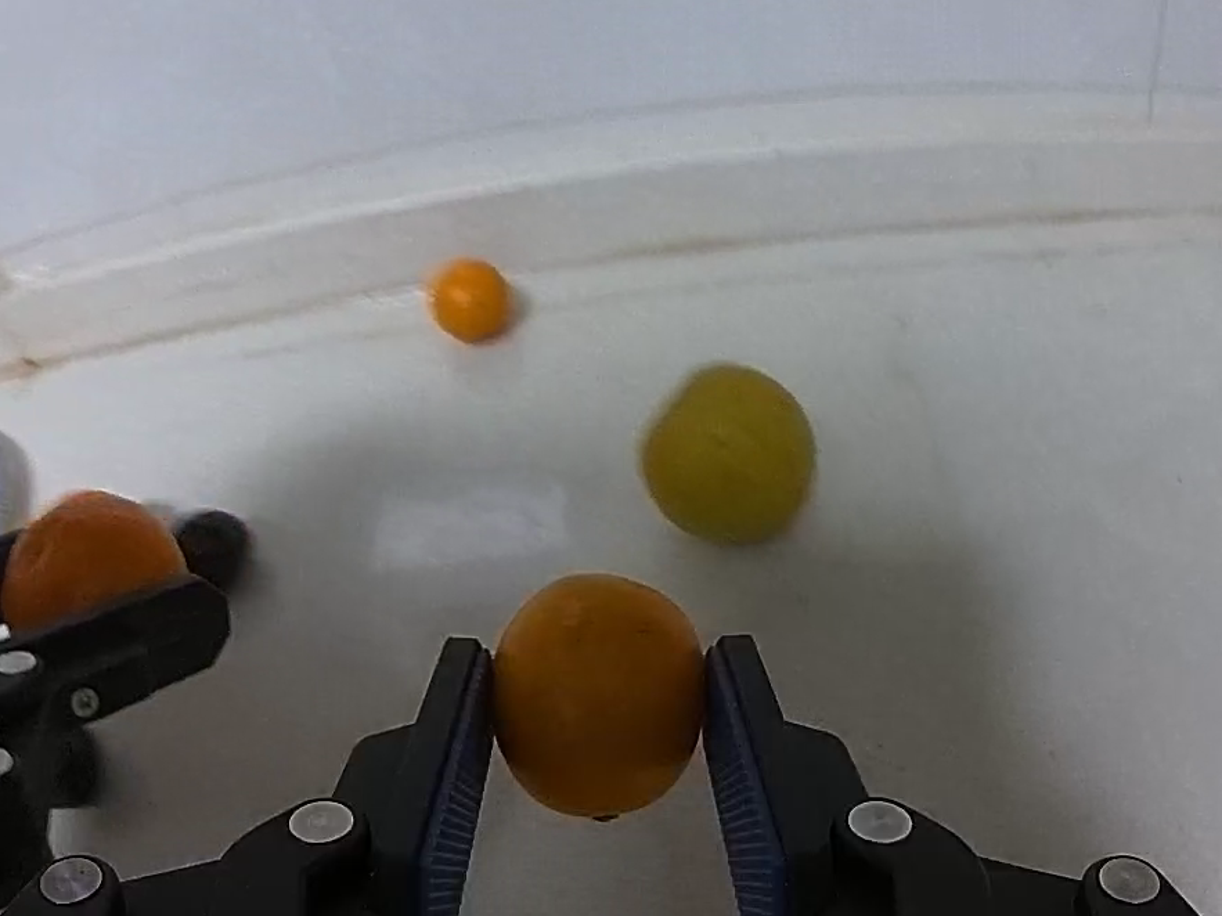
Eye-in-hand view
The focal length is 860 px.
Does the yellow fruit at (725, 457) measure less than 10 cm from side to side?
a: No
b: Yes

b: Yes

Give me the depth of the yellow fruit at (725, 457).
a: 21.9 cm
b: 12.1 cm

a: 21.9 cm

